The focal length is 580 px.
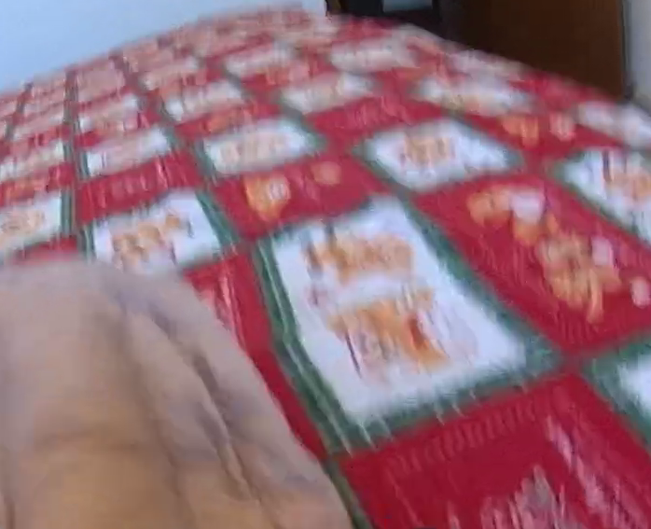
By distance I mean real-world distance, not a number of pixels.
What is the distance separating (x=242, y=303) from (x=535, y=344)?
0.134 meters

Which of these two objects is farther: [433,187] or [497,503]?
[433,187]

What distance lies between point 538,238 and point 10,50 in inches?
82.19

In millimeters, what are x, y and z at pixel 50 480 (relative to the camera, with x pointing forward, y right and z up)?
(100, -55, -43)

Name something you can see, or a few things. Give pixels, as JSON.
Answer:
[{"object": "jacket", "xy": [27, 443]}]

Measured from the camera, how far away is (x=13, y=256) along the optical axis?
14.07 inches

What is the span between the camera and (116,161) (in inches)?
18.86

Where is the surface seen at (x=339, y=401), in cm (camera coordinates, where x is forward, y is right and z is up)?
(20.5, 0.6, -5.0)

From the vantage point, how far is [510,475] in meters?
0.168

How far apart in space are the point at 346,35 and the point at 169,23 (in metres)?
1.510

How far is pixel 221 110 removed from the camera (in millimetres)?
544

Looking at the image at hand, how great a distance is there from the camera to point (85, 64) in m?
1.116

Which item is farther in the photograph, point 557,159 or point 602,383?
point 557,159

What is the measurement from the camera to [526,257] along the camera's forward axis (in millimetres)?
265

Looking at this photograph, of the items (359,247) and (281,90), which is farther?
(281,90)

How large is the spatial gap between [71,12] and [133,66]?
126.2 centimetres

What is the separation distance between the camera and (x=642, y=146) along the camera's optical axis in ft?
1.208

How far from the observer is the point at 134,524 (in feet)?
0.318
